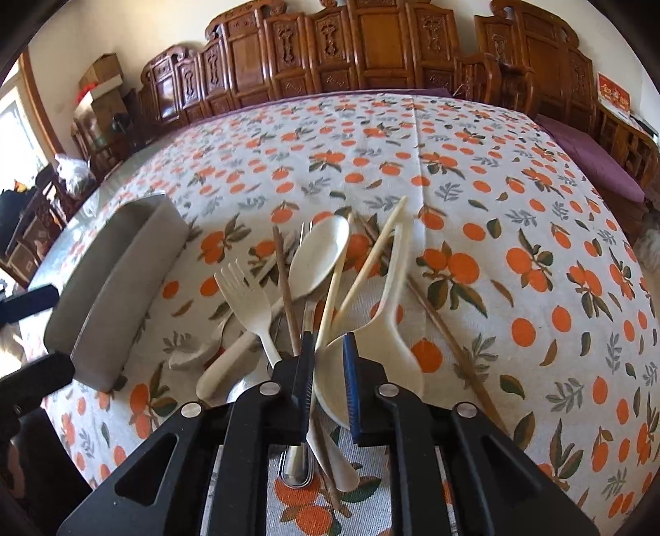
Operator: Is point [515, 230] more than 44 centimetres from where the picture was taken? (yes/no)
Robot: No.
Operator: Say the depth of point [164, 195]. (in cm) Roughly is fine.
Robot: Estimated at 21 centimetres.
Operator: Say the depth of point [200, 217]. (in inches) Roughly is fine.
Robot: About 10 inches from the camera.
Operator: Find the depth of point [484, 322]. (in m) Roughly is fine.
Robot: Around 0.14 metres.
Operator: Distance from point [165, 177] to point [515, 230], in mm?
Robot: 556 millimetres or so.
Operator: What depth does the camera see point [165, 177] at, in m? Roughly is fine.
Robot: Somewhere near 0.40 metres.
